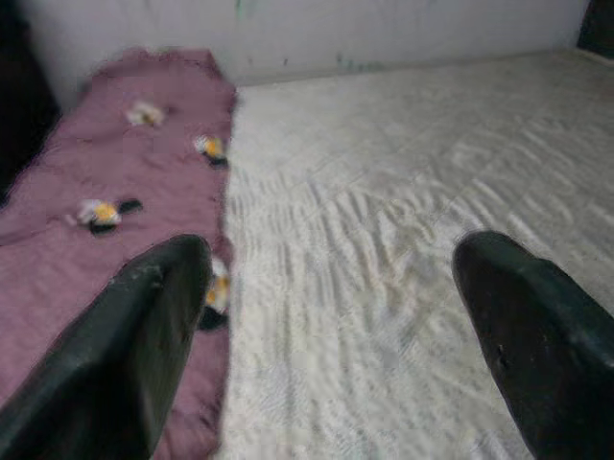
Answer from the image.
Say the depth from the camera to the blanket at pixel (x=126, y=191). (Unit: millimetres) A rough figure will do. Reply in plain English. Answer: The depth of the blanket at pixel (x=126, y=191) is 822 millimeters.
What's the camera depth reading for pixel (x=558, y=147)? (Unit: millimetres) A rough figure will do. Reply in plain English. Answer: Pixel (x=558, y=147) appears at a camera distance of 871 millimeters.
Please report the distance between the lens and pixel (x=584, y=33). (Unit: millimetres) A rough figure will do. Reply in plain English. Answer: Pixel (x=584, y=33) has a depth from the camera of 1352 millimeters.
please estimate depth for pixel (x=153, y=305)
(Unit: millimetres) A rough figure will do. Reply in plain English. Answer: The camera sees pixel (x=153, y=305) at a depth of 67 millimeters.
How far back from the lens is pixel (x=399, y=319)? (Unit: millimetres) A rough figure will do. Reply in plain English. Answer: From the look of it, pixel (x=399, y=319) is 533 millimeters from the camera.
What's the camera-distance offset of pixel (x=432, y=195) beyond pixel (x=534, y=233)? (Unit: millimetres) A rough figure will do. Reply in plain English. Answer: The additional distance from the camera to pixel (x=432, y=195), beyond pixel (x=534, y=233), is 108 millimeters.
